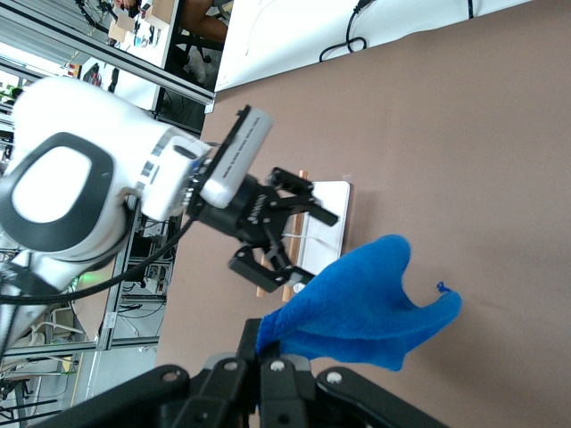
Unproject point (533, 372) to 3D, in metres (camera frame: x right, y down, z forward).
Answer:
(0.306, 0.195, 0.425)

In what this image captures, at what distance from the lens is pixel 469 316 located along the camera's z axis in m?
0.488

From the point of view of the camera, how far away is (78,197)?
31.6 centimetres

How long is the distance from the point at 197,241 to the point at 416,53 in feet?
2.597

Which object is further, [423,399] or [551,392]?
[423,399]

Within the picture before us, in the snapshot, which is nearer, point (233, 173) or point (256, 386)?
point (256, 386)

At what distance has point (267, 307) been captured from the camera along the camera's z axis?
800 mm

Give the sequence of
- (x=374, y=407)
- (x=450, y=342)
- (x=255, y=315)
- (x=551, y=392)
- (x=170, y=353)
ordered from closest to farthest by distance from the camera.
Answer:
(x=374, y=407) < (x=551, y=392) < (x=450, y=342) < (x=255, y=315) < (x=170, y=353)

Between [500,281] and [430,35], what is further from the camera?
[430,35]

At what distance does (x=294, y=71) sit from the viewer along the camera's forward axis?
0.876 meters

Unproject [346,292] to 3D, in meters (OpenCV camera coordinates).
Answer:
(0.031, 0.040, 0.180)

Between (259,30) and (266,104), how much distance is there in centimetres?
27.0

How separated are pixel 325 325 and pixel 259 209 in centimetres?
26.9

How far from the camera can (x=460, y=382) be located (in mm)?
481

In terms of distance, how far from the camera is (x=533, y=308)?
1.427ft

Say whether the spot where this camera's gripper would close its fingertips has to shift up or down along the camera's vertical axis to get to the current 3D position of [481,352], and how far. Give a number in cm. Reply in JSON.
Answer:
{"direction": "down", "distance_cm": 12.9}

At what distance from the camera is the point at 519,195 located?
0.468m

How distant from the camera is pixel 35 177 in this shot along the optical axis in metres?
0.307

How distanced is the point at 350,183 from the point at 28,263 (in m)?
0.526

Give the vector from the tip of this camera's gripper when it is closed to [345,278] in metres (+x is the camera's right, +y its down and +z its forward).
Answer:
(0.041, -0.026, 0.019)

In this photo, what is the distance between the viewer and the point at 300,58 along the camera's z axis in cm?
86.5

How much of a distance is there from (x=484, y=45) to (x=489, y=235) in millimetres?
299

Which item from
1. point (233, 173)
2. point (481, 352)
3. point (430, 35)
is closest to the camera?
point (233, 173)

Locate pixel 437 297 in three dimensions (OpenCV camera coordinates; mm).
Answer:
(229, 125, 524)

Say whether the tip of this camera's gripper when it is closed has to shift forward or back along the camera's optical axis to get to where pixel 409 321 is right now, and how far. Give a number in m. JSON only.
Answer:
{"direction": "forward", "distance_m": 0.037}

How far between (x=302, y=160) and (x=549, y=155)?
468 millimetres

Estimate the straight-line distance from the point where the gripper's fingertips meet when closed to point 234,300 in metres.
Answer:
0.762
